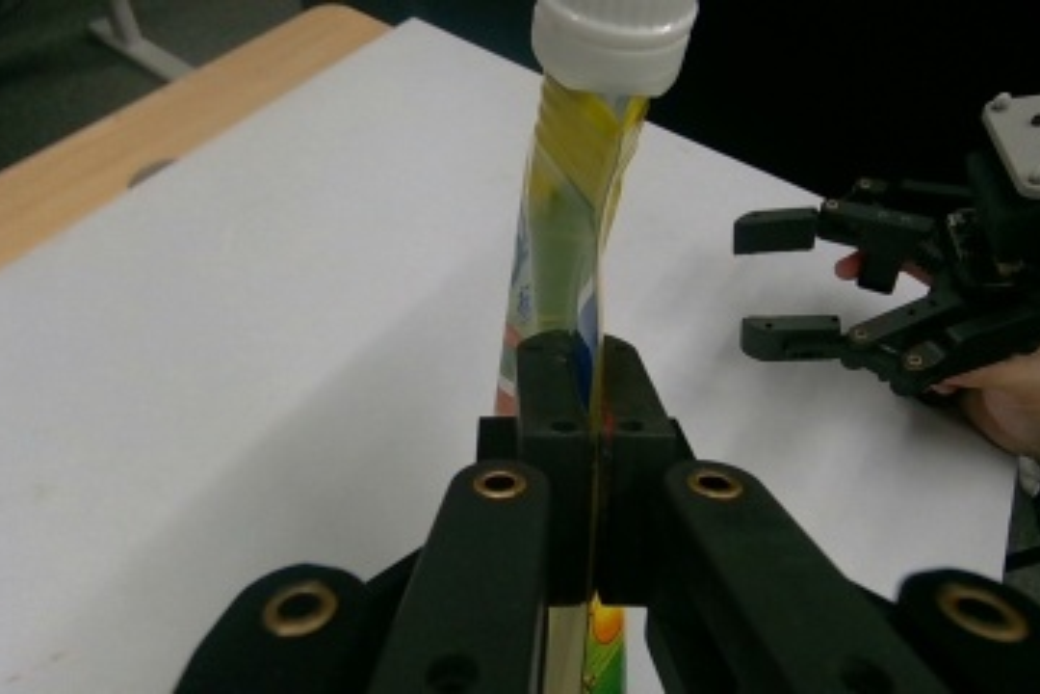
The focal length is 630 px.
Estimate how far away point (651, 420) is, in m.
0.083
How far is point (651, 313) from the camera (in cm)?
35.9
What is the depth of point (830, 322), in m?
0.271
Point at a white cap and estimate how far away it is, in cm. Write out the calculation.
Pixel: (608, 41)
Endpoints: (535, 49), (683, 49)
Apparent size = 683 - 535 = 148 px
Physical size ≈ 2.1 cm
Depth = focal length · physical size / apparent size = 630 · 2.1 / 148 = 8.9 cm
